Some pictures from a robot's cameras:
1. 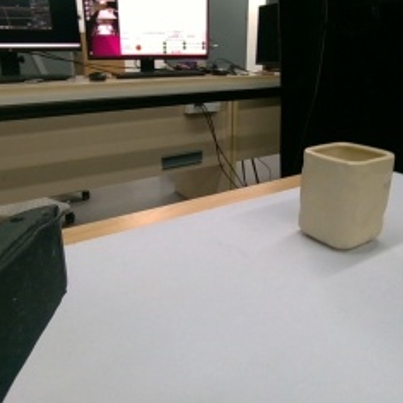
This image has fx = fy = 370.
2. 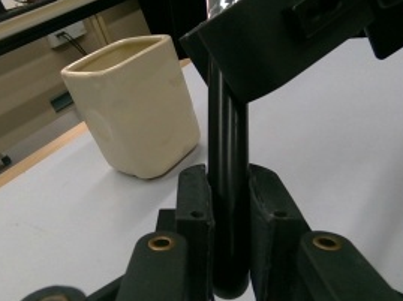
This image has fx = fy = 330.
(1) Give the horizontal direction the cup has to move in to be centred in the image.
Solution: right
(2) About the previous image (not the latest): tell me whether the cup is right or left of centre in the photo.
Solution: right
